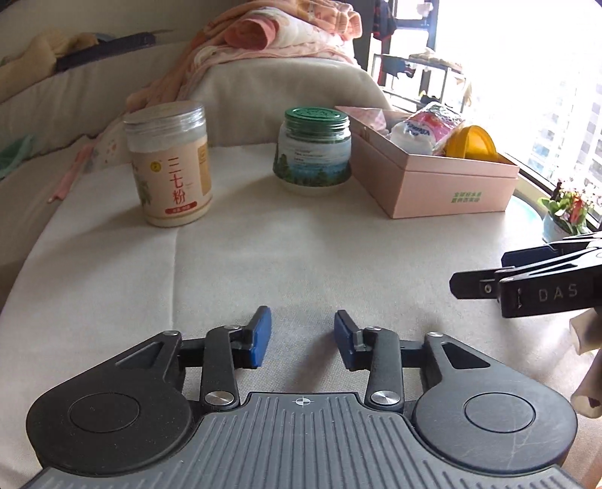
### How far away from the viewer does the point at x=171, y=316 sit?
0.161 m.

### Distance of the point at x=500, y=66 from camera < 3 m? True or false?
True.

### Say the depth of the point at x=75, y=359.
0.123 m.

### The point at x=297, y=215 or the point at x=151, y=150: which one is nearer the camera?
The point at x=151, y=150.

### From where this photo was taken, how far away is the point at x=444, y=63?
1.454 m.

